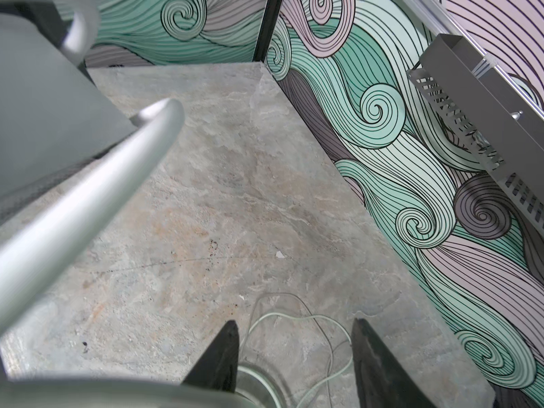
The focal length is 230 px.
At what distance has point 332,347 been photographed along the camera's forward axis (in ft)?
1.487

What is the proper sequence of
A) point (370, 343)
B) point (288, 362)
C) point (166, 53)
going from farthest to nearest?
point (166, 53)
point (288, 362)
point (370, 343)

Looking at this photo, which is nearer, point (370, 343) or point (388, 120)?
point (370, 343)

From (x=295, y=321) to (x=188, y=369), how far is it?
0.193 metres

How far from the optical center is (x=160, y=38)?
633 mm

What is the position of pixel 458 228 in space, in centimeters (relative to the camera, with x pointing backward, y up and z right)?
(-49.5, -5.4, 43.7)

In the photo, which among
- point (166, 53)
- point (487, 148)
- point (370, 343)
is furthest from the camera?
point (166, 53)

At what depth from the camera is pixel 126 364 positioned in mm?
357

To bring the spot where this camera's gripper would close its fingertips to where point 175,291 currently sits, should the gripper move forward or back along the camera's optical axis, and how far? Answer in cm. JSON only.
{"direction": "forward", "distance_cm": 32.1}

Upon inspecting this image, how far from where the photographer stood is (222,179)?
0.544 meters

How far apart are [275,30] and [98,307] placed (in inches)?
32.03

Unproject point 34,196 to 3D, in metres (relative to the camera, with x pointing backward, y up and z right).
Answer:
(-0.071, 0.002, -0.065)

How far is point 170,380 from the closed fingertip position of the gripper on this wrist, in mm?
368

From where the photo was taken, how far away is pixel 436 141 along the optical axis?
47.7cm

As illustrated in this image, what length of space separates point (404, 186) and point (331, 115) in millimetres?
285

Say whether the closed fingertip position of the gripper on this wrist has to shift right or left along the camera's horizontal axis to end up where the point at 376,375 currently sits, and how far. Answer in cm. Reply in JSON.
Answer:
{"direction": "right", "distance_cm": 2.0}

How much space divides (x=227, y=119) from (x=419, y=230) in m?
0.581

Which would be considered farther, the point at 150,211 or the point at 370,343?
the point at 150,211

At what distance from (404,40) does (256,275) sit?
562 millimetres

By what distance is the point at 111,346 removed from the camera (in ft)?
1.185

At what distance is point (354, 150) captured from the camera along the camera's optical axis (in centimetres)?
65.0

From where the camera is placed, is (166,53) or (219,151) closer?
(219,151)

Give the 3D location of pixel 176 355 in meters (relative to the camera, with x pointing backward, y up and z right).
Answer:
(-0.378, -0.220, -0.146)

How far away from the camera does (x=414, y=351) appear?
50.5 centimetres

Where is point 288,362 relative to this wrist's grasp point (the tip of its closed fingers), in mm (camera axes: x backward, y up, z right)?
(-325, -220, 24)

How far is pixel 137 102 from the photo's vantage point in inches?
22.03

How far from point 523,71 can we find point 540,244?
0.984ft
